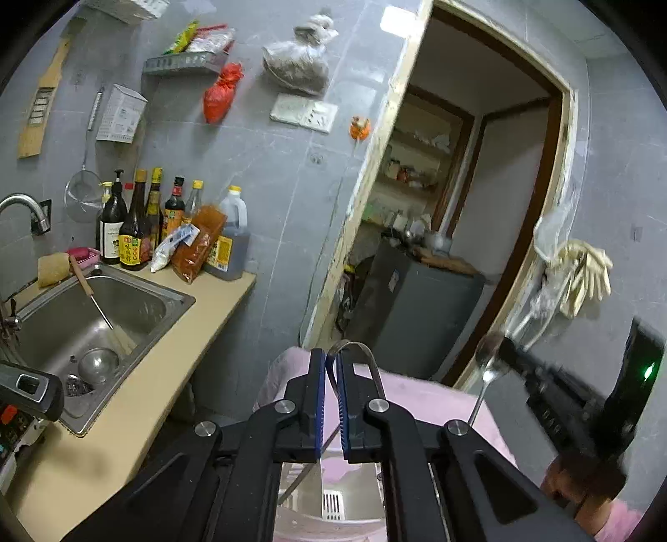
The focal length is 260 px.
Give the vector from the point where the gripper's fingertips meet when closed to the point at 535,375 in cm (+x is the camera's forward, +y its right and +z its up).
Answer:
(1.9, 16.7, -3.4)

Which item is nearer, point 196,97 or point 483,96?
point 196,97

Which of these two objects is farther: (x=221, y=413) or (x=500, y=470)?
(x=221, y=413)

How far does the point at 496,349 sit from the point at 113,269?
0.80m

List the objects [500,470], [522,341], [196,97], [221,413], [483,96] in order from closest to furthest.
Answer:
[500,470], [196,97], [522,341], [221,413], [483,96]

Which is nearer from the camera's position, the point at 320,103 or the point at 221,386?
the point at 320,103

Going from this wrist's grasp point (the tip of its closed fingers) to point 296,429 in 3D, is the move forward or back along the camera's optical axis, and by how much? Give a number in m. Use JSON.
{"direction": "back", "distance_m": 0.059}

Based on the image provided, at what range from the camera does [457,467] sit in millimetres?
49

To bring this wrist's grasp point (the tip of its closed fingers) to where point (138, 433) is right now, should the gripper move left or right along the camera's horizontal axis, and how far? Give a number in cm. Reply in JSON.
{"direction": "left", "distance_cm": 24.5}

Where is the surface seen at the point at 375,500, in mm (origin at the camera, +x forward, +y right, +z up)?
(202, 49, -223)

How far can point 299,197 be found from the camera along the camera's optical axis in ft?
2.21

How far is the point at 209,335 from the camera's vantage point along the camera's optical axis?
0.45 metres

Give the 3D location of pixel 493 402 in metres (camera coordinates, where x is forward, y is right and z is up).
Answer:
(0.876, 0.714, -0.486)

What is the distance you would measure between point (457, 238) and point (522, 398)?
1245 mm

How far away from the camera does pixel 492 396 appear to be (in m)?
0.89

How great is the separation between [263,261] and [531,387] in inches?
28.14

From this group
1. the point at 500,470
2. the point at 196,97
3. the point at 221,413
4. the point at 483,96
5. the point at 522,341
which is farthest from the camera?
the point at 483,96

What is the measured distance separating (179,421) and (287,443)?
1166 mm

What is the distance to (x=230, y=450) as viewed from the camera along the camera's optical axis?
0.201ft

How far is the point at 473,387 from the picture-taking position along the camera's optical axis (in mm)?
957

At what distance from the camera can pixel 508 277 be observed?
33.72 inches

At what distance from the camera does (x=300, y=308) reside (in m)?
0.81

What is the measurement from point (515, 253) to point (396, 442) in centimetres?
108.2

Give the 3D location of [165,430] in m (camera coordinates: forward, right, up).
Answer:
(0.801, -0.694, -0.589)

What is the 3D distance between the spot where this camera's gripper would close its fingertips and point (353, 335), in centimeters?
157.5

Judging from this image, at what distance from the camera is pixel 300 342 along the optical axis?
2.820 feet

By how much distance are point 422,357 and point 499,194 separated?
42.50 inches
